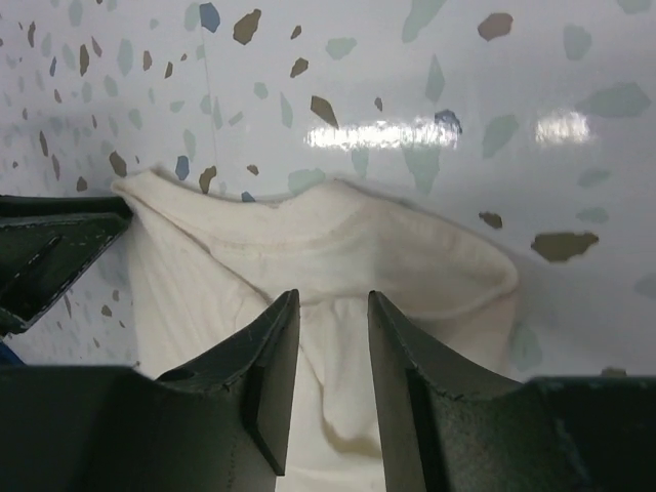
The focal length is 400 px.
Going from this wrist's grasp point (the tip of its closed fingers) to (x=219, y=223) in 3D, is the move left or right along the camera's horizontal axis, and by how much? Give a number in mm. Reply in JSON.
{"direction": "left", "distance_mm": 62}

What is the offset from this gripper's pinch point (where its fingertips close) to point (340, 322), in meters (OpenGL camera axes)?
(0.004, -0.015, -0.038)

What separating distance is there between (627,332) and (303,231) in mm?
129

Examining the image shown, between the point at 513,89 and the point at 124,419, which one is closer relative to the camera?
the point at 124,419

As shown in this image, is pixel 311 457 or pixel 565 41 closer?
pixel 565 41

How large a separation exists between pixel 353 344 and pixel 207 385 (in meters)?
0.127

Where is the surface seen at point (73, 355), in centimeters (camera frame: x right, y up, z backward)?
(-27.2, -10.6, -41.3)

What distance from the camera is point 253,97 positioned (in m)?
0.190

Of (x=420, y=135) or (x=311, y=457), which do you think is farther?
(x=311, y=457)

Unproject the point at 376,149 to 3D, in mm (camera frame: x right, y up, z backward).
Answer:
(16, 41, -161)

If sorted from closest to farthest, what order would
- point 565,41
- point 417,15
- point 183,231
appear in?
point 565,41 < point 417,15 < point 183,231

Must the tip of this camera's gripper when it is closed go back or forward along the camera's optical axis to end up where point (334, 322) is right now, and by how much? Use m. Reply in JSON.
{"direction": "forward", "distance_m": 0.040}

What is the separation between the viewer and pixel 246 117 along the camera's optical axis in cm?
19.5

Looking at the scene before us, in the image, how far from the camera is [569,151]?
0.407ft

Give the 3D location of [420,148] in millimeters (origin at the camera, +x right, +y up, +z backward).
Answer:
(32, 39, -151)

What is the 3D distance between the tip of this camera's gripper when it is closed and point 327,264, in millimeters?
40

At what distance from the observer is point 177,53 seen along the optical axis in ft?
0.690

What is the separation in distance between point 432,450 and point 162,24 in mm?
239

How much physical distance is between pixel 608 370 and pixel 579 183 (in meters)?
0.064

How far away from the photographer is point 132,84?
23.9cm

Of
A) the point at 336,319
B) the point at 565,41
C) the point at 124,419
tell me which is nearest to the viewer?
the point at 124,419

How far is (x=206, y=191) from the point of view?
0.739ft

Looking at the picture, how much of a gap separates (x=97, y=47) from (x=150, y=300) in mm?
168

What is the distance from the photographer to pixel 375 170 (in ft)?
0.536

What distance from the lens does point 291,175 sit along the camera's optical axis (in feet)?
0.618

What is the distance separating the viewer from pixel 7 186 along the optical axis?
39.4 centimetres
